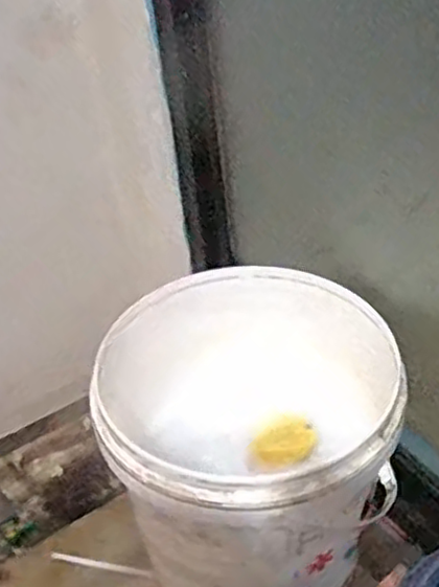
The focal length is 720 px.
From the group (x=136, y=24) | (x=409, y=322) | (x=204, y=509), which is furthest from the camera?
(x=136, y=24)

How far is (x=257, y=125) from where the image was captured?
3.070 ft

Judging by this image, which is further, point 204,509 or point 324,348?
point 324,348

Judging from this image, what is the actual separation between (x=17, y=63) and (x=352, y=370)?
66.6cm

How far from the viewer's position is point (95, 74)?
120.6 centimetres

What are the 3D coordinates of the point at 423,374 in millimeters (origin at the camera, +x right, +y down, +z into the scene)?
(225, 89, 776)

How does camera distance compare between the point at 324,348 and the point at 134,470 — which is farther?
the point at 324,348

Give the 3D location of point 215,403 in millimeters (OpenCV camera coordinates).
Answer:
(-4, 133, 876)

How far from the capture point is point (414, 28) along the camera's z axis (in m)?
0.936

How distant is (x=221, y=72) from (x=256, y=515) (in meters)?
0.559

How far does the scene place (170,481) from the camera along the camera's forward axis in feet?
2.054

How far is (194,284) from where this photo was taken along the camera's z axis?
0.825 metres

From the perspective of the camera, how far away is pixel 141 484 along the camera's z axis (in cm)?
65.1

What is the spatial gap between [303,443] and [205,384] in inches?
5.41

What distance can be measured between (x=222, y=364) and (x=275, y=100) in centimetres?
33.4

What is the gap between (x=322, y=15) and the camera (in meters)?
0.902

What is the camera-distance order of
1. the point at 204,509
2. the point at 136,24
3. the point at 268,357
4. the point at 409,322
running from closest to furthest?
1. the point at 204,509
2. the point at 409,322
3. the point at 268,357
4. the point at 136,24

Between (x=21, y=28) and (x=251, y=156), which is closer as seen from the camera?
(x=251, y=156)

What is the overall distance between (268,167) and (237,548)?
0.491 m

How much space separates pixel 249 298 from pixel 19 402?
61.4 centimetres

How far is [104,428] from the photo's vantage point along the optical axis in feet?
2.236

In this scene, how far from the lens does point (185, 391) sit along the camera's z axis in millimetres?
864

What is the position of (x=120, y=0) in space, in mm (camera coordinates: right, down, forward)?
(-151, -455, 1168)
